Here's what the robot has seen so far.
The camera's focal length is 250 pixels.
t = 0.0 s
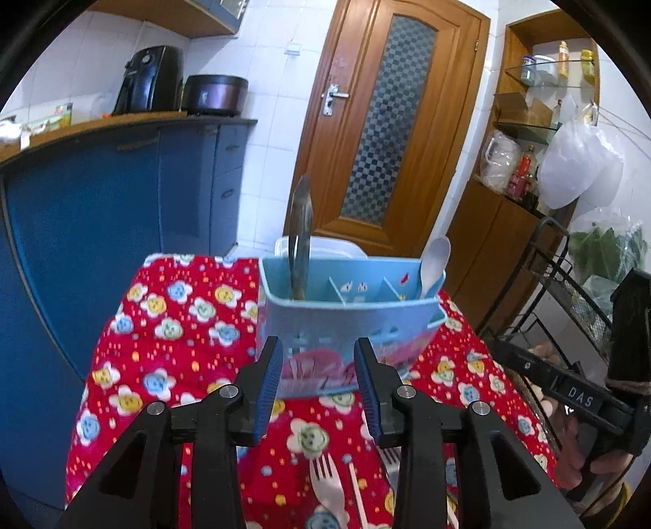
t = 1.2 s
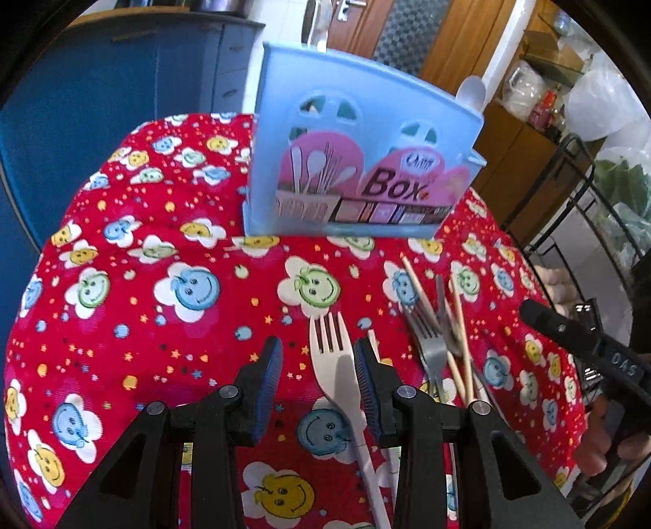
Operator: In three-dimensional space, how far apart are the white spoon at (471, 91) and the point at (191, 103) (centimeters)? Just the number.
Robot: 87.7
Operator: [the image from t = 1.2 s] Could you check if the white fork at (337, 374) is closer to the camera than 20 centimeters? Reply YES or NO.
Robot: YES.
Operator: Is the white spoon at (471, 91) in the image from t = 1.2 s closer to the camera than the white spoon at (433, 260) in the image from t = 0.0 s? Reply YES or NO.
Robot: YES.
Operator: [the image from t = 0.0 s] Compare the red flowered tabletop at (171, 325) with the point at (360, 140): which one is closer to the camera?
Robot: red flowered tabletop at (171, 325)
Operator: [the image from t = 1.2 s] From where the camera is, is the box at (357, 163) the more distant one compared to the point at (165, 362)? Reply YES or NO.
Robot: YES.
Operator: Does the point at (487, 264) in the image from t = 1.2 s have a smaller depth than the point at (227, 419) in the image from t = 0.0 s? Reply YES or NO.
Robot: NO.
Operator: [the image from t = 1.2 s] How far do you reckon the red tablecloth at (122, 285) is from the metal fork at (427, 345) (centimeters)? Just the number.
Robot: 19.7
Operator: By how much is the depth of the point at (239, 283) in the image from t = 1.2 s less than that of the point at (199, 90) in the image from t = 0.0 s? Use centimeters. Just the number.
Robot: 62.2
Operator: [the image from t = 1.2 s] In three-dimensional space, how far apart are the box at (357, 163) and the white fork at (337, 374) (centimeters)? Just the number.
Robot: 12.4
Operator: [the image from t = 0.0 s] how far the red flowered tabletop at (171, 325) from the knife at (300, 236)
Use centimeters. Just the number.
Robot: 21.7
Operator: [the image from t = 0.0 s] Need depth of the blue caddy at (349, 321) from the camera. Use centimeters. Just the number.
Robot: 17.9
